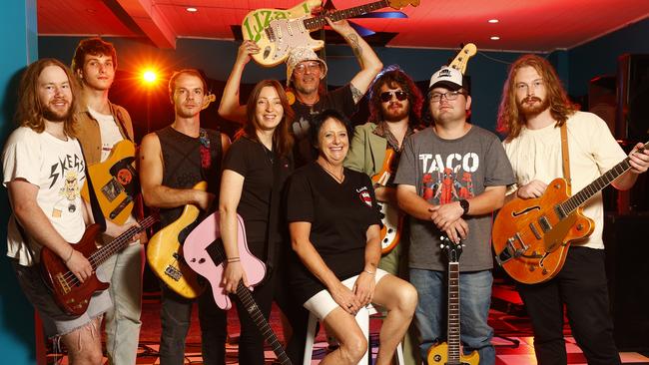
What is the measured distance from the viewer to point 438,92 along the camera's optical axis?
11.1 feet

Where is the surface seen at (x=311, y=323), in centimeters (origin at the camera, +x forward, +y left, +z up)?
(329, 6, -68)

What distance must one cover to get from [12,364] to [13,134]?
118 centimetres

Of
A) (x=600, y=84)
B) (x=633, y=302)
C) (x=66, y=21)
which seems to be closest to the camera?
(x=633, y=302)

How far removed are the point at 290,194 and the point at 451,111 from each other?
892 mm

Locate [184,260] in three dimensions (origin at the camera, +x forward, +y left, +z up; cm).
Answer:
(340, 70, -39)

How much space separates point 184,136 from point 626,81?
3238 millimetres

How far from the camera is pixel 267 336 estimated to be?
3209 mm

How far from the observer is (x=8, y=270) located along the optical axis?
131 inches

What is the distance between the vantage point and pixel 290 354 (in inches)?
132

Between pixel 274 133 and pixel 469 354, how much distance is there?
4.77ft

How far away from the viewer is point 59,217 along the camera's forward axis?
9.82ft

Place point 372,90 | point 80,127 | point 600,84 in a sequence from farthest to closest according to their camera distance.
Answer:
point 600,84 > point 372,90 > point 80,127

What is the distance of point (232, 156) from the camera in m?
3.21

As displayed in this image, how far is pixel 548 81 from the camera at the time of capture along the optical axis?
332 centimetres

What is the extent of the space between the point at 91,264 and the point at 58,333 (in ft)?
1.07

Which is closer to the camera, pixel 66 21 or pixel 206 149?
pixel 206 149

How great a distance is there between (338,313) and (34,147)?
1501 mm

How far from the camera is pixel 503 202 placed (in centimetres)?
336

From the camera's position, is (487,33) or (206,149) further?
(487,33)

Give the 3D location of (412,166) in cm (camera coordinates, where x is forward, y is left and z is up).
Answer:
(339, -44, 8)

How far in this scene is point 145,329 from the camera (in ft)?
19.6

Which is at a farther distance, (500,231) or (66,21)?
(66,21)
